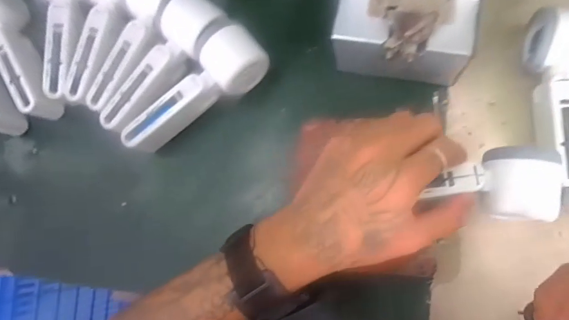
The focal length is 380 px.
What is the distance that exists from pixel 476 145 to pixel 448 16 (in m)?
0.131

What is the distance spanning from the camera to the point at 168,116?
0.387 metres

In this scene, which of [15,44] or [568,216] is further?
[15,44]

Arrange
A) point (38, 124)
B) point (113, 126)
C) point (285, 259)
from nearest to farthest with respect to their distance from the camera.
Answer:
point (285, 259)
point (113, 126)
point (38, 124)

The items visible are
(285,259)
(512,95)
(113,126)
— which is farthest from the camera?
(113,126)

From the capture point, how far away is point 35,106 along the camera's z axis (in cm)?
41.5

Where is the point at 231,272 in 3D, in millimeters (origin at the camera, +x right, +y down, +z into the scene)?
(-36, 79, 264)

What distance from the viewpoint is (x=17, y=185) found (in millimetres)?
450

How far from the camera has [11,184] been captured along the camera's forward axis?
0.447 metres

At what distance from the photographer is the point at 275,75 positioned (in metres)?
0.418

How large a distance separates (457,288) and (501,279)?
0.143ft

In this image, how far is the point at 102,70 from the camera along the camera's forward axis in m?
0.414

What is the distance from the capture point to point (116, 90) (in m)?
0.407

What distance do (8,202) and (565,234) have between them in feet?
1.892

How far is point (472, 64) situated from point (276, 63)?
0.684ft

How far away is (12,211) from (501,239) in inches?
20.26

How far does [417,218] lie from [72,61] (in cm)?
37.9

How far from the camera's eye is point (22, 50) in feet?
1.437

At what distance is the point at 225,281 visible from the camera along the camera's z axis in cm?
26.3

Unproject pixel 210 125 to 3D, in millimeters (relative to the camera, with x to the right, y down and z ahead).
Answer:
(-81, -38, 436)

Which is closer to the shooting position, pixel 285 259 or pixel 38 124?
pixel 285 259

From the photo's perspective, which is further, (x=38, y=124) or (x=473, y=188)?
(x=38, y=124)

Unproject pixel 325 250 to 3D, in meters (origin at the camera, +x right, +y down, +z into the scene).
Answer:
(0.029, 0.062, 0.249)
